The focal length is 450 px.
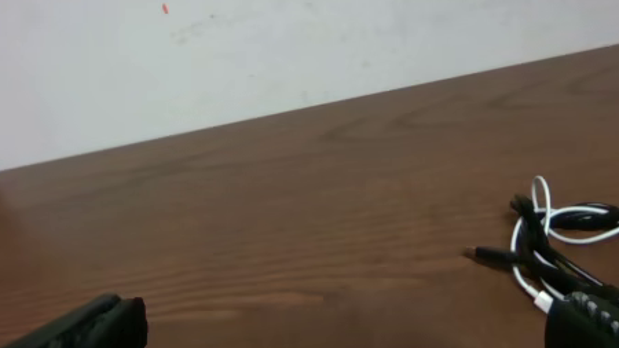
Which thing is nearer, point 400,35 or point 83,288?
point 83,288

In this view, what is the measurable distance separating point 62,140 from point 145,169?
0.175 m

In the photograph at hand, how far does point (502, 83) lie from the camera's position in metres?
0.541

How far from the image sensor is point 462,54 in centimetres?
57.0

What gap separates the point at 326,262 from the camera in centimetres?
35.3

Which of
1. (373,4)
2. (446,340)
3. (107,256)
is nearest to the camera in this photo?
(446,340)

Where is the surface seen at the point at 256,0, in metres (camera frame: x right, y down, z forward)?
(-0.063, -0.210, 0.544)

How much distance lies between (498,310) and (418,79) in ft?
1.254

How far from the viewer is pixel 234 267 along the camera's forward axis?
0.376 metres

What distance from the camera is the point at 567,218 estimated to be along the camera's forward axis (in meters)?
0.307

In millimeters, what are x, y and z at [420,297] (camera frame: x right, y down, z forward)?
(76, 84, 301)

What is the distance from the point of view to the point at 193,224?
17.50 inches

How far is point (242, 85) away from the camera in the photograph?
60.4 centimetres

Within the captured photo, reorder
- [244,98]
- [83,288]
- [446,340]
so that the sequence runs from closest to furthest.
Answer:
[446,340] < [83,288] < [244,98]

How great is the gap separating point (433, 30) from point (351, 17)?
107mm

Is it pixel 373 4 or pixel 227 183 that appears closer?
pixel 227 183

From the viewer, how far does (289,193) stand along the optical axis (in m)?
0.450

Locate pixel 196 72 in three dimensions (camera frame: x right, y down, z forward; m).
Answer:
(-0.147, -0.134, 0.597)

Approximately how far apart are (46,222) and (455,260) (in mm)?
445

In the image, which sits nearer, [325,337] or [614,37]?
[325,337]

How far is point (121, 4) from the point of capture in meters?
0.553

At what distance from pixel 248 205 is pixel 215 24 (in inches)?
9.86

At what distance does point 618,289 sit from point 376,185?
21.9 cm
